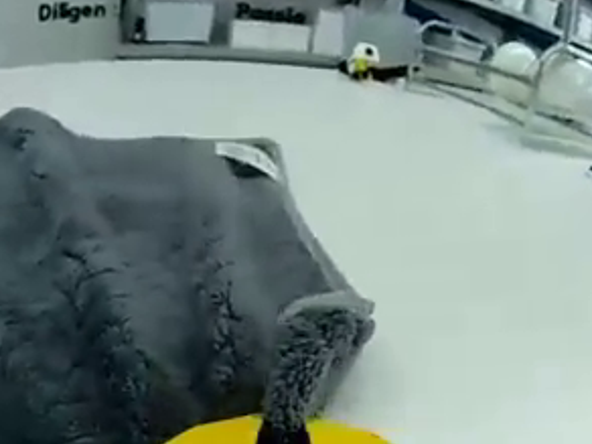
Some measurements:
(1) Give me the range from the camera to pixel <499, 1>. Give it in mm. Digits only.
Solution: 2349
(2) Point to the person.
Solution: Can't see any person
